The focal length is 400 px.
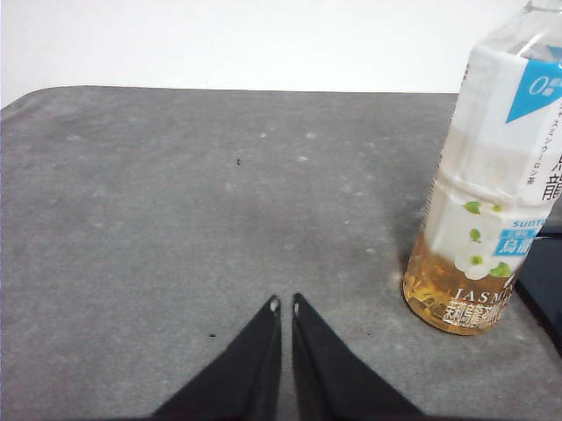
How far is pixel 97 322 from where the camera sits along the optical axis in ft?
0.85

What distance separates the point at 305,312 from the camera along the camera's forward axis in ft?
0.35

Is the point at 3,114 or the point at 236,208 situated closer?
the point at 236,208

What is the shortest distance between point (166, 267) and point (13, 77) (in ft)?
1.86

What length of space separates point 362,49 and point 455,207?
53.4cm

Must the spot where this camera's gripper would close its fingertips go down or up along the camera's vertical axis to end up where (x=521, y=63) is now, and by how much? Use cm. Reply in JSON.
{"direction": "up", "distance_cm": 8.8}

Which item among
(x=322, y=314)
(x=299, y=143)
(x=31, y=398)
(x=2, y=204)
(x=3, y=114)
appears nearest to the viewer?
(x=31, y=398)

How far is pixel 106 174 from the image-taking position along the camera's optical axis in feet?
1.39

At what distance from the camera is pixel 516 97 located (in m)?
0.16

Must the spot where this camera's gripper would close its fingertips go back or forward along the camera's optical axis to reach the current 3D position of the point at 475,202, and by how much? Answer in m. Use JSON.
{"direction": "forward", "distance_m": 0.068}

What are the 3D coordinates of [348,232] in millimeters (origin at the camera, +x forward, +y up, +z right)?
(354, -19, 53)

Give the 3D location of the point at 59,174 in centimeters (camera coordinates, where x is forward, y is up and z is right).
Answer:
(41.9, 3.8, -23.9)

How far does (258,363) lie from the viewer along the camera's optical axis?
0.08 meters

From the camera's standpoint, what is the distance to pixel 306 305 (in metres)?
0.11

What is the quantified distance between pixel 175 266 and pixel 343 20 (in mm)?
508

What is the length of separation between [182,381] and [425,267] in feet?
0.51

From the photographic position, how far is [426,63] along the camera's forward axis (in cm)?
68.2

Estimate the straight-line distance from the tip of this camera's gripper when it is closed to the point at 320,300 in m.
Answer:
0.17

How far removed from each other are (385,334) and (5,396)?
0.732ft

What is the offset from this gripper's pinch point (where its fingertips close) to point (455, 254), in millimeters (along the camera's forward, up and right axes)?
(89, 7, 88)

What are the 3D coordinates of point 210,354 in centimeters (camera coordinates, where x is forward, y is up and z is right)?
(24.3, -8.8, -4.7)

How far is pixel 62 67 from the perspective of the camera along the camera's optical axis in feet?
2.15

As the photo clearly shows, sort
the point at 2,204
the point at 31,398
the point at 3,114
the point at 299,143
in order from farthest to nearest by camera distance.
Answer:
the point at 3,114, the point at 299,143, the point at 2,204, the point at 31,398

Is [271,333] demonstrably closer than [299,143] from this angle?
Yes

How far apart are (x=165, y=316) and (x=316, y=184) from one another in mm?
218

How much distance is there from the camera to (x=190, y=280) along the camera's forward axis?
0.30 m

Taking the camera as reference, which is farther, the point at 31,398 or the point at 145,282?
the point at 145,282
